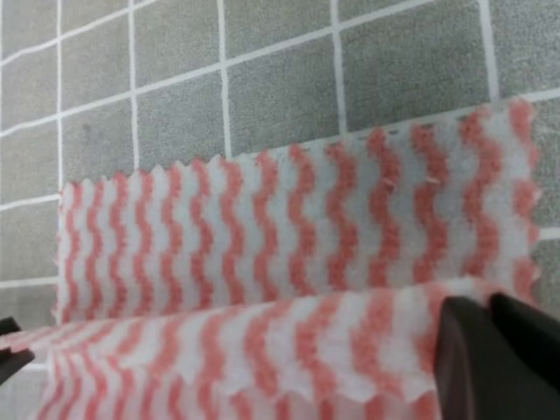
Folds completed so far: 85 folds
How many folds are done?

85 folds have been completed so far.

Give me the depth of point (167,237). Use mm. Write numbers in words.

Two hundred thirteen millimetres.

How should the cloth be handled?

Pinch it gently by an edge or corner and move slowly so it doesn't bunch up.

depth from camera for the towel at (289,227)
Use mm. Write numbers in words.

One hundred eighty-seven millimetres.

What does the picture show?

A close view of a striped pink and white cloth being handled by a dark gripper on a grey surface with white grid lines.

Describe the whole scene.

A white cloth with wavy reddish-pink stripes lies on a grey surface marked with a grid of white lines. Part of the cloth is folded or lifted over itself toward the bottom of the view. Dark gripper parts show at the lower left and lower right edges.

